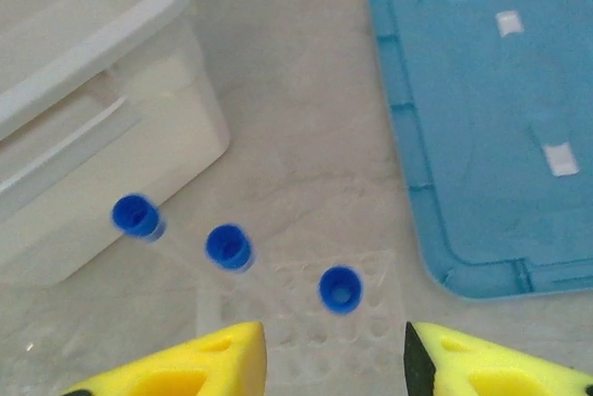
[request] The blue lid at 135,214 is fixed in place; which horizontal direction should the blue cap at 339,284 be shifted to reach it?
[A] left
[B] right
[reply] A
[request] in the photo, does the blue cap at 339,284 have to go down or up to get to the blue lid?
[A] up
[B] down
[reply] A
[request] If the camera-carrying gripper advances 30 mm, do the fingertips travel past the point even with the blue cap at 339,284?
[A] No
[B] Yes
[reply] A
